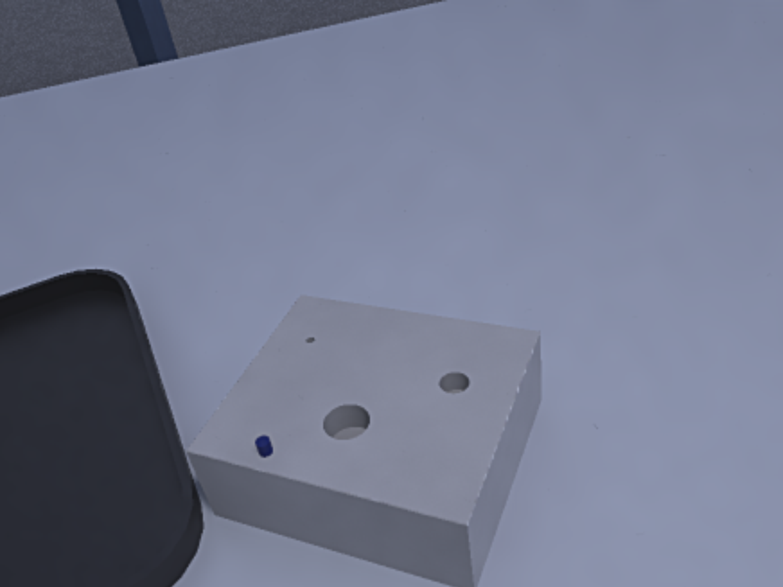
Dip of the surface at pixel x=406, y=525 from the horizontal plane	90°
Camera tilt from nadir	53°
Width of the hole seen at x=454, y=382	1.4 cm
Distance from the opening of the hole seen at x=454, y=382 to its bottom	1.2 cm
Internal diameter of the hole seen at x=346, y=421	2.2 cm
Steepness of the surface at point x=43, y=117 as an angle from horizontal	0°
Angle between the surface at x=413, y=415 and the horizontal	0°
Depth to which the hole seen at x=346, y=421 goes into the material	1.6 cm
